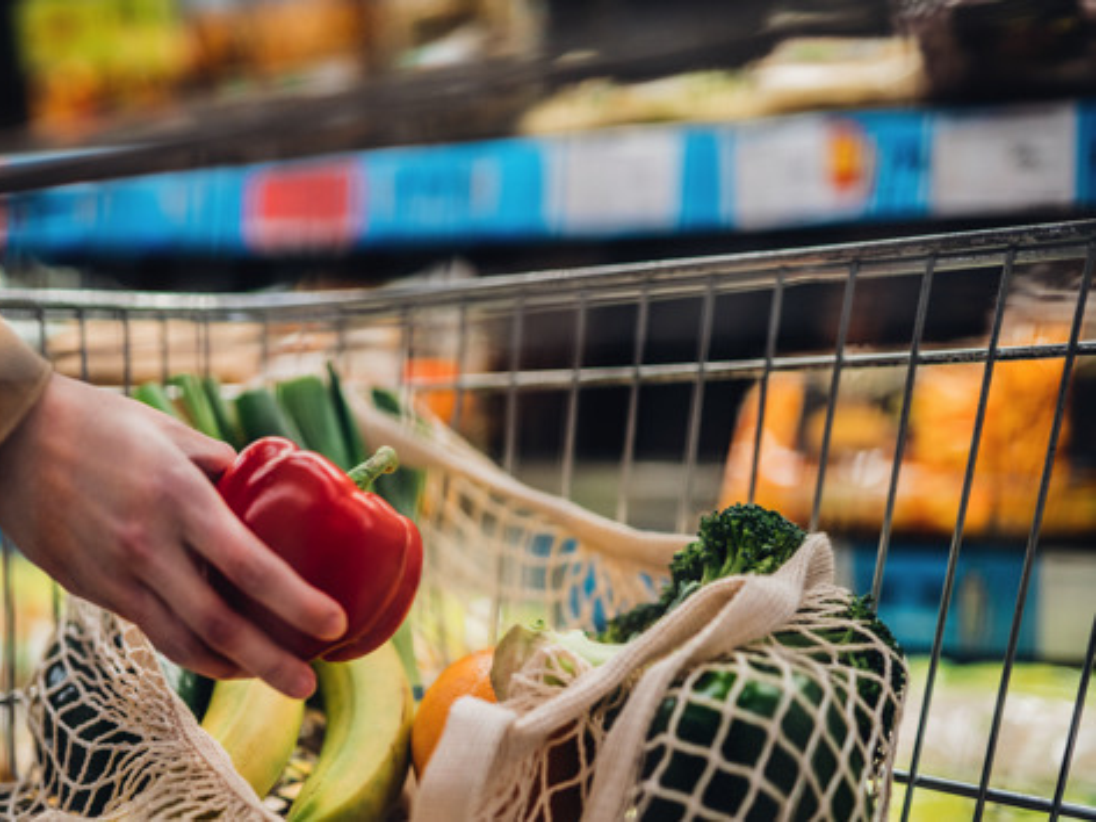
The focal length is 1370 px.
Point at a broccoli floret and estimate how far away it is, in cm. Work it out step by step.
Location: (716, 560)
Endpoints: (600, 637), (783, 516)
Span in the image = √((783 − 600)² + (637 − 516)²) = 219 px
Actual span ≈ 8.7 cm
Distance = focal length × actual span ÷ span in the image = 1370 × 8.7 ÷ 219 = 54.4 cm
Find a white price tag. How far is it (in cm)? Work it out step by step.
Location: (1004, 161)
Endpoints: (932, 172), (1076, 149)
Span in the image = √((1076 − 932)² + (172 − 149)²) = 146 px
Actual span ≈ 8.5 cm
Distance = focal length × actual span ÷ span in the image = 1370 × 8.5 ÷ 146 = 79.8 cm
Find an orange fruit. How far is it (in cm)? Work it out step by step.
Location: (444, 697)
Endpoints: (412, 758), (488, 649)
Span in the image = √((488 − 412)² + (758 − 649)²) = 133 px
Actual span ≈ 5.6 cm
Distance = focal length × actual span ÷ span in the image = 1370 × 5.6 ÷ 133 = 57.7 cm
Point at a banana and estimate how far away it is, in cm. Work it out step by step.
Location: (254, 730)
Endpoints: (231, 681), (277, 781)
Span in the image = √((277 − 231)² + (781 − 681)²) = 110 px
Actual span ≈ 4.7 cm
Distance = focal length × actual span ÷ span in the image = 1370 × 4.7 ÷ 110 = 58.5 cm
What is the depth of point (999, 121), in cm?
80.3
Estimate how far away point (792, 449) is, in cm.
100.1
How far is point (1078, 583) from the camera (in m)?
0.85
